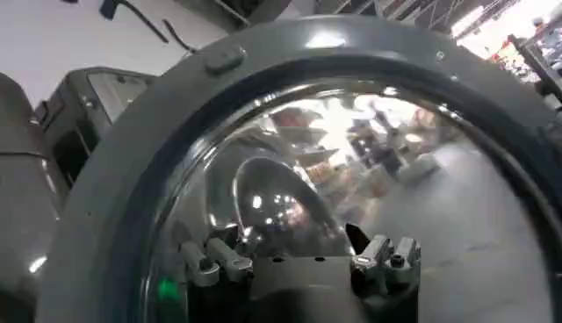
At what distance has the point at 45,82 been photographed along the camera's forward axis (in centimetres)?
129.0

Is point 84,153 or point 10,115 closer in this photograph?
point 10,115

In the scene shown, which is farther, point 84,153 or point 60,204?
point 84,153

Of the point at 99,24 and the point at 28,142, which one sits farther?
the point at 99,24

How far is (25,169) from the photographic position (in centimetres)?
31.6

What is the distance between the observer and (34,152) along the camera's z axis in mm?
335

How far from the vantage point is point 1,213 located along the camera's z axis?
0.279 m

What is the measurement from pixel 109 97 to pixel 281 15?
521.4 cm

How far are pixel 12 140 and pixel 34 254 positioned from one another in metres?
0.134

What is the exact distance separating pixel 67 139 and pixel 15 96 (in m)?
0.103

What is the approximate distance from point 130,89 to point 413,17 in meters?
8.771

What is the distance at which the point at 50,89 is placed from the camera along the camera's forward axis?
1.292m

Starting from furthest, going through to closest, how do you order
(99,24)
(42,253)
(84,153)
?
(99,24)
(84,153)
(42,253)

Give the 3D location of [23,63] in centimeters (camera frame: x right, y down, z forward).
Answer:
(-113.4, -44.6, 126.5)

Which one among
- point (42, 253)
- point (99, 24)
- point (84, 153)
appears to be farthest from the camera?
point (99, 24)

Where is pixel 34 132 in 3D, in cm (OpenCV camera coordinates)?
(-30.1, -3.9, 35.1)

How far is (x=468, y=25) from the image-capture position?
7.594 meters

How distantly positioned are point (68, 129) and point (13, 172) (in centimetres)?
16.6

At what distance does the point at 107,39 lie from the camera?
183.8 centimetres

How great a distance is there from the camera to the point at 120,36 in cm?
197.0

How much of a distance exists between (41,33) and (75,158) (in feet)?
4.897

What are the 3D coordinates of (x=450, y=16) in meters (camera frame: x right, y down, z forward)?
(4.574, -4.054, 7.814)

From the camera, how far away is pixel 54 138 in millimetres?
453
